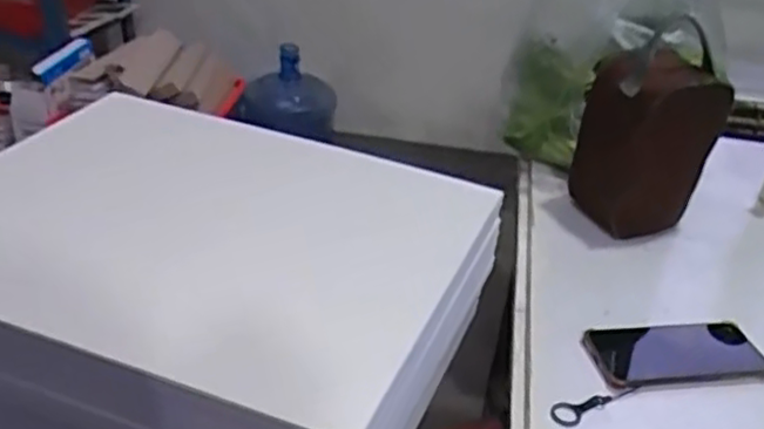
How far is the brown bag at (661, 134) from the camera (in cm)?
90.6
